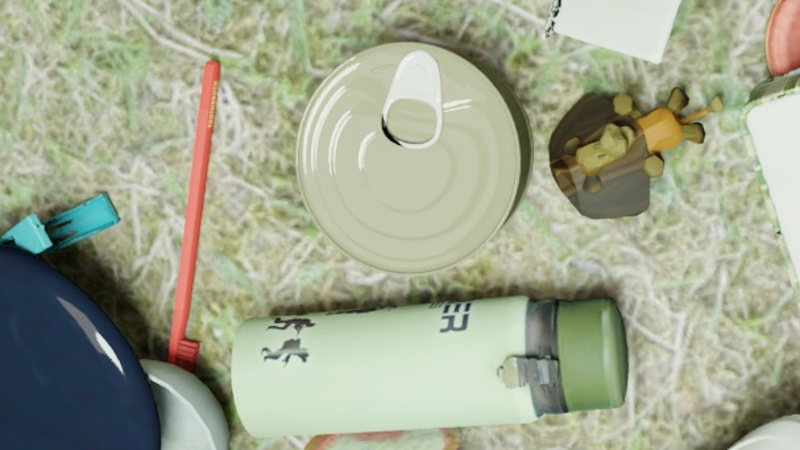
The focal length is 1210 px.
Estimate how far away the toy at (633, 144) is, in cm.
68.0
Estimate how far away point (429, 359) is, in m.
0.681
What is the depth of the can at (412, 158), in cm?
69.9
